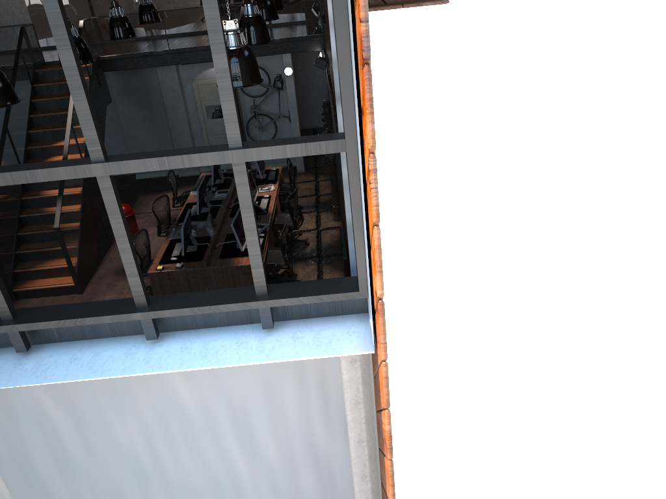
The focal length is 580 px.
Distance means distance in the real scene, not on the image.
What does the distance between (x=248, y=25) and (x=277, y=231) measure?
4.77 metres

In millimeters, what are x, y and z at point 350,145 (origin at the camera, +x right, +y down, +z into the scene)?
(79, -461, 2545)

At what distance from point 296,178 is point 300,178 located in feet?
0.31

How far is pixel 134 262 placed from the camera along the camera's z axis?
2847mm

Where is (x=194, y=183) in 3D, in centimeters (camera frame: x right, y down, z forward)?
(-333, -159, 1388)

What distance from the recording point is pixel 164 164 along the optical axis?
2.58 meters

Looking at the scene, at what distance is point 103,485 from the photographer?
4089 mm

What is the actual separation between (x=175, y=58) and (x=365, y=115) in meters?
10.8

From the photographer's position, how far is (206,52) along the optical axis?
38.7ft

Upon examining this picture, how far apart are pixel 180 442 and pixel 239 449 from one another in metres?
0.40

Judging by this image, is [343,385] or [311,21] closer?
[343,385]

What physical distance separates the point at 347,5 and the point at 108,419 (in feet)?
9.84

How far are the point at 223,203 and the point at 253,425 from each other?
7406 millimetres

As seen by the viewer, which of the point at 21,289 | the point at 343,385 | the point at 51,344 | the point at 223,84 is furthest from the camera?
the point at 21,289

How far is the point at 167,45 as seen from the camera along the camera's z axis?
457 inches

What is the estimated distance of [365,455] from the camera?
405 centimetres

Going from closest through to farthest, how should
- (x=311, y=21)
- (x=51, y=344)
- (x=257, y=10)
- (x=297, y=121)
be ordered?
(x=51, y=344), (x=257, y=10), (x=311, y=21), (x=297, y=121)

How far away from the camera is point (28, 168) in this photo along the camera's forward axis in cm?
259

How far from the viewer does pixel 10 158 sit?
10.1 meters

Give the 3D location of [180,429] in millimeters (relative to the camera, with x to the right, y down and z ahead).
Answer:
(-1020, 1203, 3858)

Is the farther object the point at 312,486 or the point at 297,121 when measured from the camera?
the point at 297,121

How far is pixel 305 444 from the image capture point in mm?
3970
